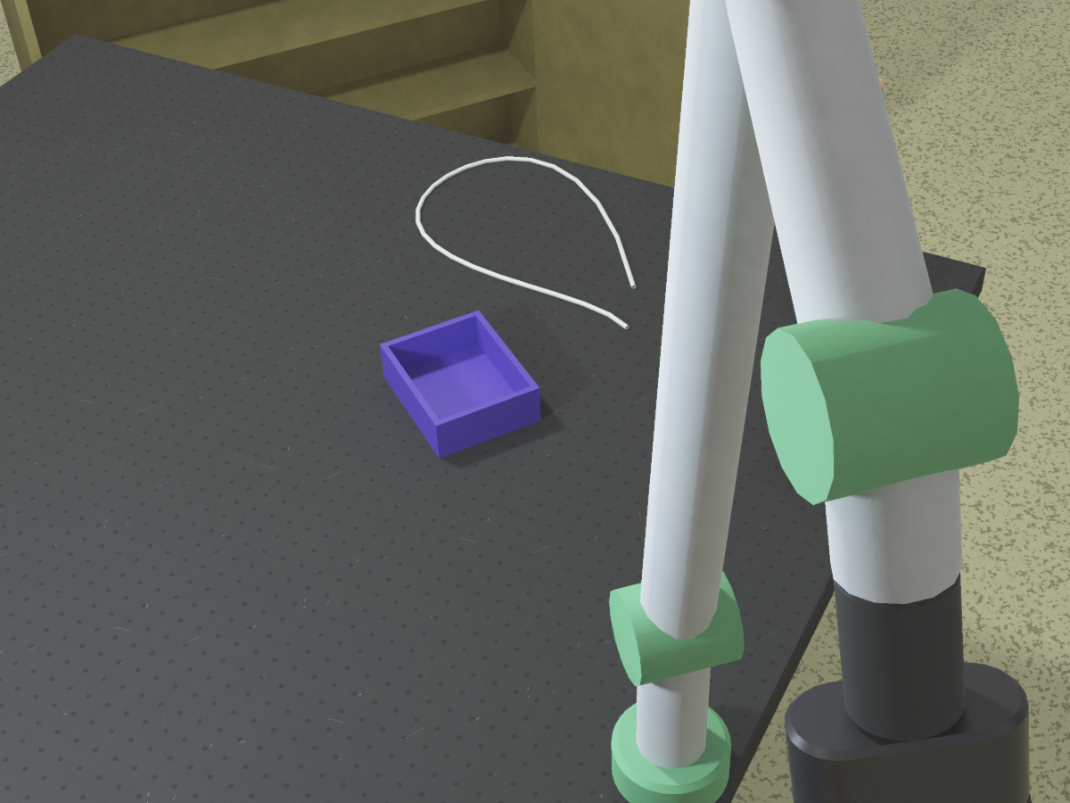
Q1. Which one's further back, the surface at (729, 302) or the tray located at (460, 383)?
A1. tray located at (460, 383)

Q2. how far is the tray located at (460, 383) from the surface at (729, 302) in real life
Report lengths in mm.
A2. 653

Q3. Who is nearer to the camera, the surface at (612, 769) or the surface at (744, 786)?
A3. surface at (612, 769)

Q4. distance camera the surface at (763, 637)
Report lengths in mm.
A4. 1130

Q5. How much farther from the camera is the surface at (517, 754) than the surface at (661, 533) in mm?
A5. 211

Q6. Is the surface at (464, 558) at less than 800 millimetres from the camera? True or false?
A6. false

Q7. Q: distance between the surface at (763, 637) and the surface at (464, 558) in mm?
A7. 235

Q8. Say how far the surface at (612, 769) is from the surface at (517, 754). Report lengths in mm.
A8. 67

